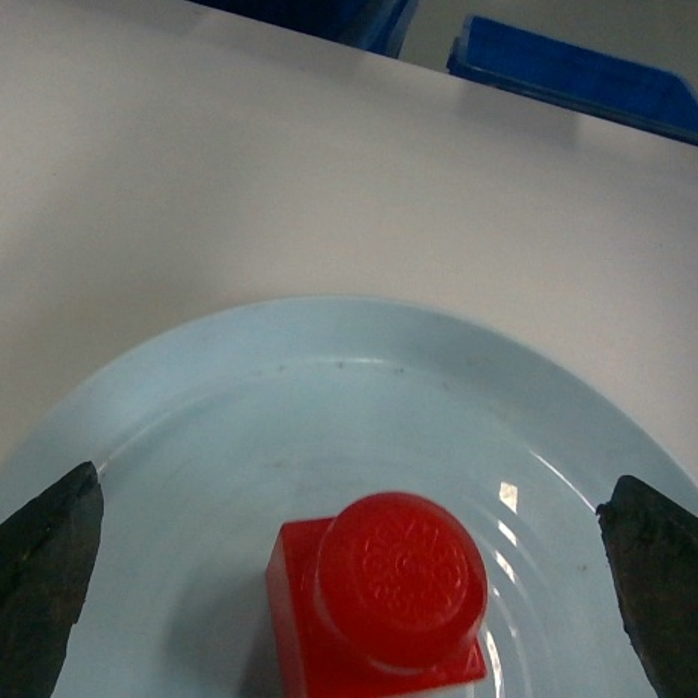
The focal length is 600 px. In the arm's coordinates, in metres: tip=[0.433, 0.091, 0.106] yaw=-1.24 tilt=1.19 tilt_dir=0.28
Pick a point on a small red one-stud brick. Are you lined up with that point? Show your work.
Small red one-stud brick: at (381, 609)
Going straight down, the gripper lands at: (351, 484)
Error right in the picture ~ 0.004 m
Error up in the picture ~ -0.020 m
Picture right, in the arm's axes = (cos(yaw), sin(yaw)) = (cos(-1.24), sin(-1.24)) = (0.325, -0.946)
Picture up, in the arm's axes = (-sin(yaw), cos(yaw)) = (0.946, 0.325)
Move = error right * picture right + error up * picture up = 0.004 * (0.325, -0.946) + (-0.020) * (0.946, 0.325) = (-0.018, -0.010) m
Goal = tip + move = (0.433, 0.091) + (-0.018, -0.010) = (0.415, 0.081) m
Length of the move = sqrt((-0.018)**2 + (-0.010)**2) = 0.021 m
Lined up (within 0.02 m)? 0.021 >= 0.02, so no
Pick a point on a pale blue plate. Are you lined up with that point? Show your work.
Pale blue plate: at (259, 414)
Going straight down, the gripper lands at: (351, 484)
Error right in the picture ~ -0.014 m
Error up in the picture ~ 0.043 m
Picture right, in the arm's axes = (cos(yaw), sin(yaw)) = (cos(-1.24), sin(-1.24)) = (0.325, -0.946)
Picture up, in the arm's axes = (-sin(yaw), cos(yaw)) = (0.946, 0.325)
Move = error right * picture right + error up * picture up = -0.014 * (0.325, -0.946) + 0.043 * (0.946, 0.325) = (0.036, 0.027) m
Goal = tip + move = (0.433, 0.091) + (0.036, 0.027) = (0.469, 0.118) m
Length of the move = sqrt(0.036**2 + 0.027**2) = 0.045 m
Lined up (within 0.02 m)? 0.045 >= 0.02, so no
